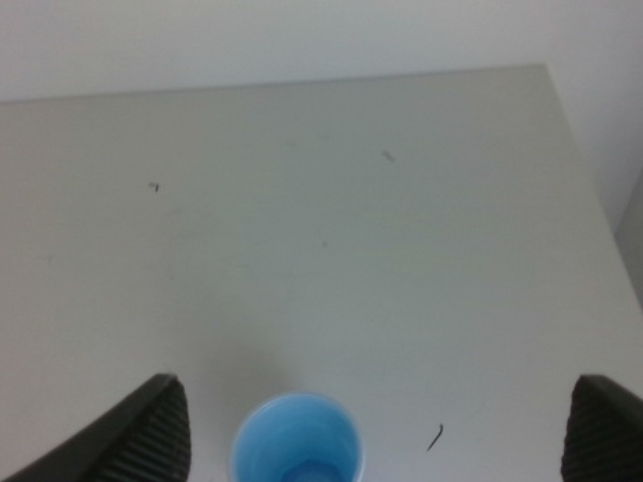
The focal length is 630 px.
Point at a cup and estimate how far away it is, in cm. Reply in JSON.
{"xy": [297, 452], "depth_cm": 38.2}
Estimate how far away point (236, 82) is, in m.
0.63
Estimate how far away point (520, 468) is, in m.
0.39
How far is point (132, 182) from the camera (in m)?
0.56
